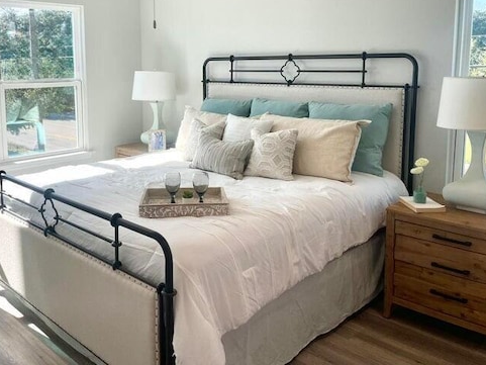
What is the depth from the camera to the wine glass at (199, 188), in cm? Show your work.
Edge pixels: (201, 170), (200, 203)
Real size parallel to the image plane ≈ 16.7 cm
Size in the image = √((201 - 200)² + (203 - 170)²) = 33 px
Focal length ≈ 480 px
Depth = focal length · real size / size in the image = 480 · 16.7 / 33 = 242.9 cm
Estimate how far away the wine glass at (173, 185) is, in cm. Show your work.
Edge pixels: (172, 172), (172, 203)
Real size parallel to the image plane ≈ 16.0 cm
Size in the image = 203 - 172 = 31 px
Depth = focal length · real size / size in the image = 480 · 16.0 / 31 = 247.7 cm
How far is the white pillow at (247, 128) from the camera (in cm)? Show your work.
Edge pixels: (225, 121), (272, 128)
Real size parallel to the image plane ≈ 34.2 cm
Size in the image = √((272 - 225)² + (128 - 121)²) = 48 px
Depth = focal length · real size / size in the image = 480 · 34.2 / 48 = 342.0 cm
